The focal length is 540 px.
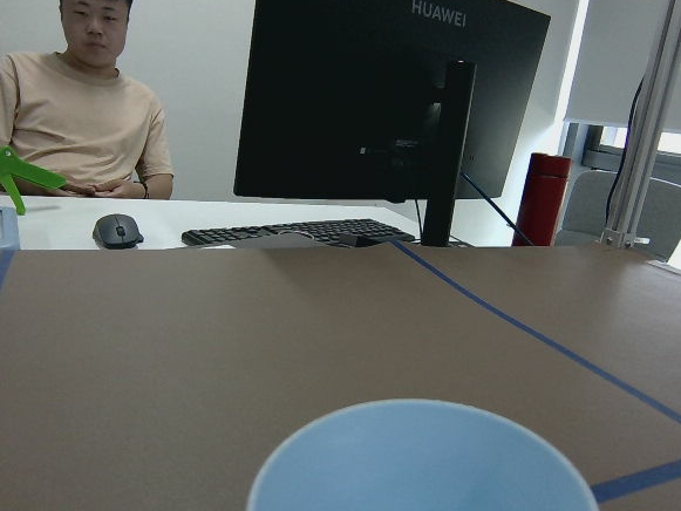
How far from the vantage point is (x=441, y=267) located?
1.985 feet

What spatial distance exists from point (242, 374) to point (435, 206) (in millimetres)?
487

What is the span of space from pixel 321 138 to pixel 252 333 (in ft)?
1.26

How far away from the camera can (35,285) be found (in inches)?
16.49

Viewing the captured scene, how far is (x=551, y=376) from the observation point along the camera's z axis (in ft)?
1.25

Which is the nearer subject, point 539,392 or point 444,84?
point 539,392

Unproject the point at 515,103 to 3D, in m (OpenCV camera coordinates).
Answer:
(0.293, -0.255, 0.905)

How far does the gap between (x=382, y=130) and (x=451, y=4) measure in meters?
0.20

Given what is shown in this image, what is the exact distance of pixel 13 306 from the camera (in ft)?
1.25

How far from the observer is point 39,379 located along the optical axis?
0.30 m

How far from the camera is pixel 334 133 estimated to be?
71.7 centimetres

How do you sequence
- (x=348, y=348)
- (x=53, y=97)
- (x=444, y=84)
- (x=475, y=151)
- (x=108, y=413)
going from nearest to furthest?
(x=108, y=413)
(x=348, y=348)
(x=444, y=84)
(x=475, y=151)
(x=53, y=97)

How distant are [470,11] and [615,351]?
1.794 ft

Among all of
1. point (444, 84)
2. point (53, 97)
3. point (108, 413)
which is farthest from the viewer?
point (53, 97)

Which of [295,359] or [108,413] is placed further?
[295,359]

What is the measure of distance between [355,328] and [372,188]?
402 mm

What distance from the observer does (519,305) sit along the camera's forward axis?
0.52m

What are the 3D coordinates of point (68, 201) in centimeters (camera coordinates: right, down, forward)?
(-54.5, -10.9, 107.8)

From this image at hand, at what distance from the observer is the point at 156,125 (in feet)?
5.39

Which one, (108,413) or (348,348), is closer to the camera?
(108,413)

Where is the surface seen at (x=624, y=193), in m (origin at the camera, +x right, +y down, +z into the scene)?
(0.408, -0.089, 0.778)

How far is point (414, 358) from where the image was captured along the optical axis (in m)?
0.38

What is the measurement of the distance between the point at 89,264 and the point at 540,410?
384mm
